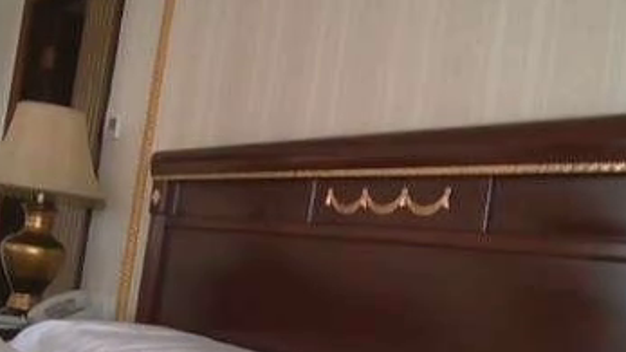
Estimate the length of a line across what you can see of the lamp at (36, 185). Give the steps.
True size ≈ 58.3 cm
Edge pixels: (19, 104), (56, 273)
Size in the image = √((56 − 19)² + (273 − 104)²) = 173 px
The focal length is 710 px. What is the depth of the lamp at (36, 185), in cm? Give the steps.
Depth = focal length × true size ÷ size in the image = 710 × 58.3 ÷ 173 = 239.3 cm
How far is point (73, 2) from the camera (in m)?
3.215
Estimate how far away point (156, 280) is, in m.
2.100
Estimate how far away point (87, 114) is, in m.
2.741
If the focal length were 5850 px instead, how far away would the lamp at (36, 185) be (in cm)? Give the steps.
Depth = focal length × true size ÷ size in the image = 5850 × 58.3 ÷ 173 = 1971.4 cm
